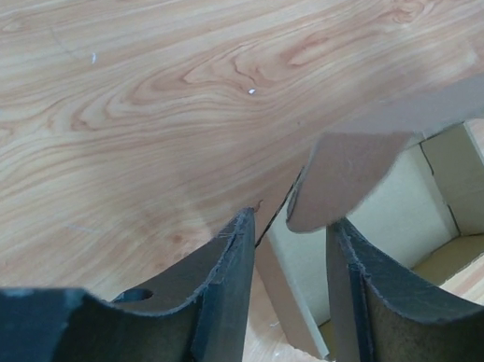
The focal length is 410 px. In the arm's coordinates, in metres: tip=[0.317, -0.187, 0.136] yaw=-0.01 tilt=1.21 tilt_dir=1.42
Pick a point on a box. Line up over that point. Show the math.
Box: at (433, 217)
Going straight down, the gripper lands at: (289, 218)
Error right in the image ≈ 0.179 m
Error up in the image ≈ 0.035 m
Image right, in the arm's axes = (cos(yaw), sin(yaw)) = (cos(-0.01), sin(-0.01)) = (1.000, -0.010)
Image up, in the arm's axes = (-sin(yaw), cos(yaw)) = (0.010, 1.000)
Move = error right × image right + error up × image up = 0.179 × (1.000, -0.010) + 0.035 × (0.010, 1.000) = (0.179, 0.033) m
Target = tip + move = (0.317, -0.187) + (0.179, 0.033) = (0.496, -0.154) m
Distance to move = √(0.179² + 0.033²) = 0.182 m
Lined up before the move (within 0.02 m)? 0.182 ≥ 0.02, so no
